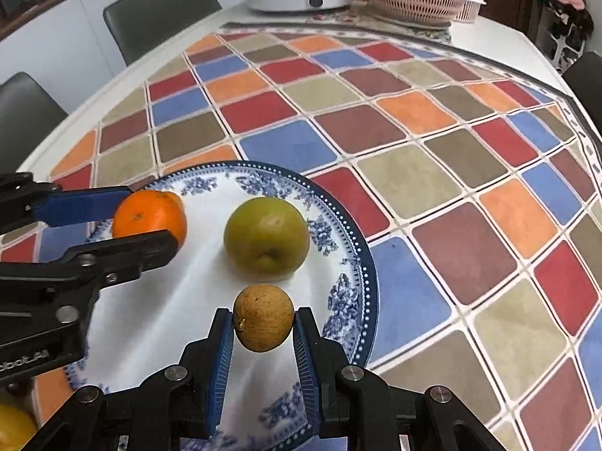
Counting pixel rows from the top of the image, which of the green fruit at column 264, row 234 or the small brown fruit at column 262, row 321 has the lower row index?
the green fruit
If the photo were flipped vertically, which side would the plate at column 143, row 321 be on, right or left?
left
